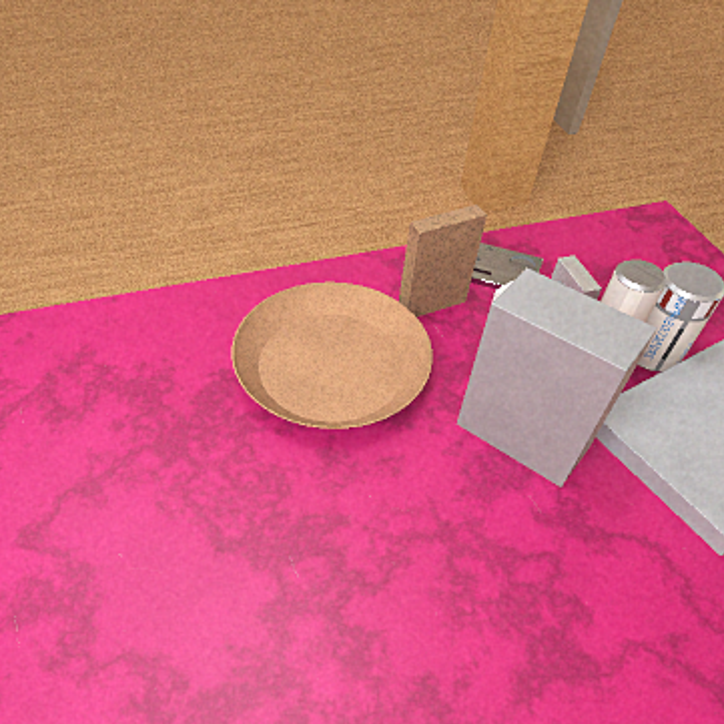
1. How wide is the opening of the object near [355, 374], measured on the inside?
approx. 23.4 centimetres
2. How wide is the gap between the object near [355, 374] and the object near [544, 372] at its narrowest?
approx. 4.8 centimetres
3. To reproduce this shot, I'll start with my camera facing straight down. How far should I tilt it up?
approx. 43°
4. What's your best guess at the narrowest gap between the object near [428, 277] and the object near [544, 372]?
approx. 14.2 centimetres
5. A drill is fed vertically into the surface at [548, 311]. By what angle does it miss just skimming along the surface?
approx. 90°
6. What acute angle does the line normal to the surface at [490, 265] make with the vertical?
approx. 1°
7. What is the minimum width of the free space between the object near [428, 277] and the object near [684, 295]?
approx. 20.3 centimetres
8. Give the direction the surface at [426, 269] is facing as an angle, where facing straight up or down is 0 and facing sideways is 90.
approx. 90°
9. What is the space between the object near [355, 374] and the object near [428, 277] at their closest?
approx. 1.0 centimetres
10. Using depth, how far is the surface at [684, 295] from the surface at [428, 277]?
approx. 28.0 centimetres
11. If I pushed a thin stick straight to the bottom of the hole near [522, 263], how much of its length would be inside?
approx. 0.5 centimetres
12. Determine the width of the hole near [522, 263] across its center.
approx. 3.6 centimetres
